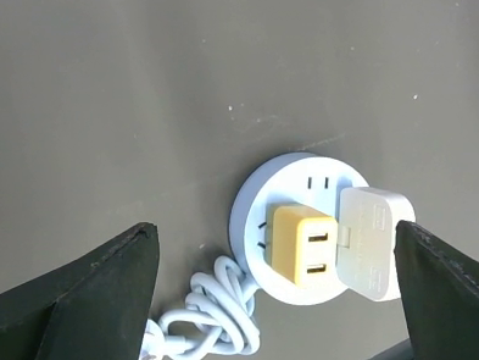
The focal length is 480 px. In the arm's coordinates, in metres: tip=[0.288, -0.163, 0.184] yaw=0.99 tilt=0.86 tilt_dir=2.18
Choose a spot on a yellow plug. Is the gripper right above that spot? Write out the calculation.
Yellow plug: pixel (302, 244)
Going straight down, the gripper lands at: (175, 180)
Error right in the picture ≈ 0.056 m
Error up in the picture ≈ -0.030 m
Picture right, in the arm's axes = (cos(yaw), sin(yaw)) = (cos(0.99), sin(0.99)) = (0.549, 0.836)
Picture up, in the arm's axes = (-sin(yaw), cos(yaw)) = (-0.836, 0.549)
Move = error right × picture right + error up × picture up = 0.056 × (0.549, 0.836) + (-0.030) × (-0.836, 0.549) = (0.056, 0.030) m
Target = tip + move = (0.288, -0.163) + (0.056, 0.030) = (0.344, -0.133) m
Distance to move = √(0.056² + 0.030²) = 0.064 m
Lined up (within 0.02 m)? 0.064 ≥ 0.02, so no
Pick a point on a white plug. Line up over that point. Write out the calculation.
White plug: pixel (369, 211)
Going straight down, the gripper lands at: (175, 180)
Error right in the picture ≈ 0.105 m
Error up in the picture ≈ -0.017 m
Picture right, in the arm's axes = (cos(yaw), sin(yaw)) = (cos(0.99), sin(0.99)) = (0.549, 0.836)
Picture up, in the arm's axes = (-sin(yaw), cos(yaw)) = (-0.836, 0.549)
Move = error right × picture right + error up × picture up = 0.105 × (0.549, 0.836) + (-0.017) × (-0.836, 0.549) = (0.072, 0.078) m
Target = tip + move = (0.288, -0.163) + (0.072, 0.078) = (0.360, -0.085) m
Distance to move = √(0.072² + 0.078²) = 0.106 m
Lined up before moving (within 0.02 m)? 0.106 ≥ 0.02, so no
